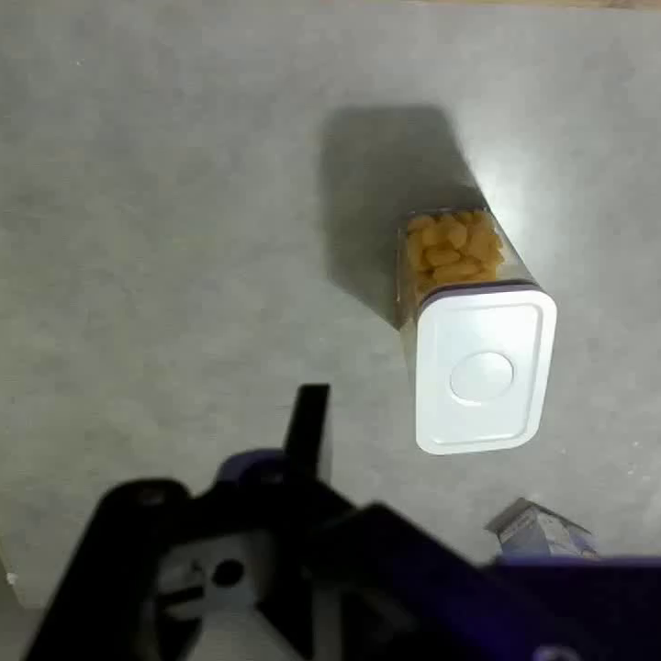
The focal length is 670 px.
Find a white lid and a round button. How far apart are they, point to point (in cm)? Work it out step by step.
White lid: pixel (485, 324), depth ≈ 49.9 cm
Round button: pixel (480, 377), depth ≈ 52.8 cm
Offset in the image plane ≈ 4.1 cm
Depth offset = 52.8 − 49.9 = 2.9 cm
Total distance = √(offset in the image plane² + depth offset²) = √(4.1² + 2.9²) = 5.0 cm
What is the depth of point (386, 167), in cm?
59.8
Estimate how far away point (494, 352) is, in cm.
51.7
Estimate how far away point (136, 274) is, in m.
0.631
